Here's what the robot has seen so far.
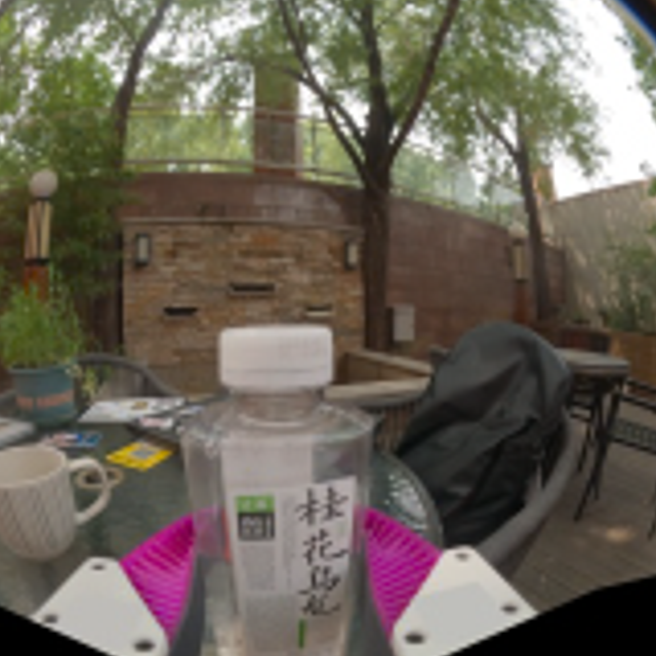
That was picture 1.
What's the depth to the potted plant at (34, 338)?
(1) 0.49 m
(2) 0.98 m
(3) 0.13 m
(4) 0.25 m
1
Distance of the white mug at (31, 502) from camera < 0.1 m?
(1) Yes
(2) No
2
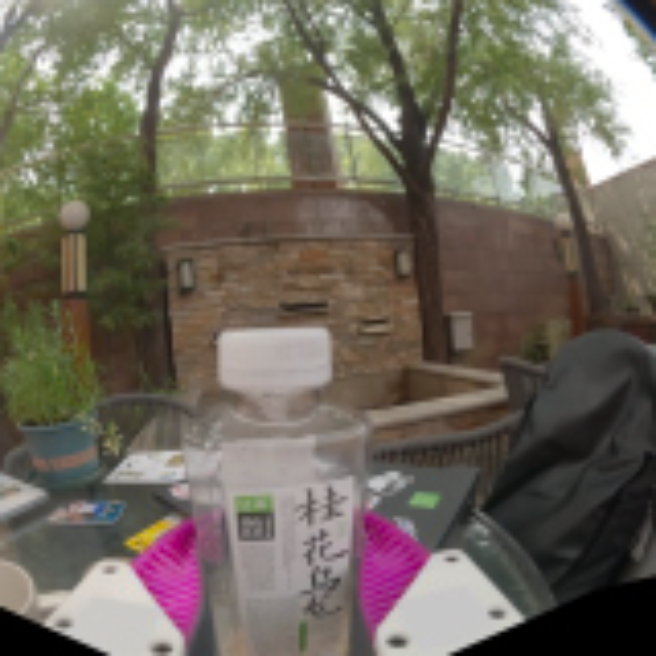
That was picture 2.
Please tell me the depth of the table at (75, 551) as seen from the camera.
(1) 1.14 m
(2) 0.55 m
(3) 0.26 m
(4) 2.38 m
3
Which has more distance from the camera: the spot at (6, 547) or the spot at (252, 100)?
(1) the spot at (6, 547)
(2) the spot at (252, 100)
2
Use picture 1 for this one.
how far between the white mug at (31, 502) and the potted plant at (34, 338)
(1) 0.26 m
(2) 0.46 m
2
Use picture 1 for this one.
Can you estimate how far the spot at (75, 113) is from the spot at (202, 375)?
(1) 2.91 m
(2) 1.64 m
1
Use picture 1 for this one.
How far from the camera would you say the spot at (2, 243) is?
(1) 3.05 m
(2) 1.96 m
2
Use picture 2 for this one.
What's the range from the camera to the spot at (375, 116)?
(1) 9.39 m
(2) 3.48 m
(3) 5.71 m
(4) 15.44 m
2
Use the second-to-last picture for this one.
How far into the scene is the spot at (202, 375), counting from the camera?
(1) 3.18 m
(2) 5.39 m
1
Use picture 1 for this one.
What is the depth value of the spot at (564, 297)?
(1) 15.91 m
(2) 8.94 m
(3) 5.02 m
3
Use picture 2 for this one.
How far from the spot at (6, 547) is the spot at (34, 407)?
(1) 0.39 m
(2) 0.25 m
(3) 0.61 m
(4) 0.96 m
2
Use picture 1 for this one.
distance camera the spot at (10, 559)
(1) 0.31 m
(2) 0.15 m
2
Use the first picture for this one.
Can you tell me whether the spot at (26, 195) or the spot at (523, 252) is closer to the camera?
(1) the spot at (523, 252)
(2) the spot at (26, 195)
2
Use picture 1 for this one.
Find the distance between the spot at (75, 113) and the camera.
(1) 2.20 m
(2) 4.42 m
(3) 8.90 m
1
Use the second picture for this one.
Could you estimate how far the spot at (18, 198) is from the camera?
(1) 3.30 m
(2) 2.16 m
2
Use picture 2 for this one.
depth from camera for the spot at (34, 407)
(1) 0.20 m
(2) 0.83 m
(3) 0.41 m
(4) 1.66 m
3
